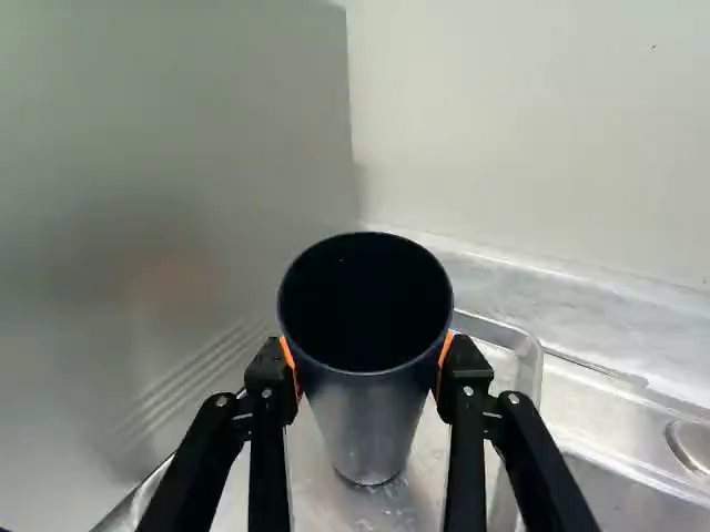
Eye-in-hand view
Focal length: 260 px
Straight-line distance, the spot at [138, 150] to the tray at pixel [535, 369] in centimeters? Return JSON. -> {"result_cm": 35.4}
Straight-line distance, the spot at [246, 167] to the spot at [383, 316] in centimeters? Return JSON. -> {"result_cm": 14.5}
Straight-line distance, the spot at [62, 334] to the spot at [239, 478] in centimeters? Return JSON. -> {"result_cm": 16.8}
Straight-line distance, the spot at [581, 118] to the spot at [418, 37] in centimeters? Return JSON. -> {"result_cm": 17.8}
Which is further into the scene, the spot at [383, 316] or the tray at pixel [535, 369]? Return JSON. -> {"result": "tray at pixel [535, 369]"}
More than 15 cm between the camera and the spot at [418, 37]? Return JSON. -> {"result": true}
How far from the camera would you say the spot at [246, 167] is in centimeters? Return JSON. -> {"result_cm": 19.1}
Camera-wise, the spot at [138, 150] or the spot at [581, 118], which is closer? Return JSON. -> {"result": "spot at [138, 150]"}
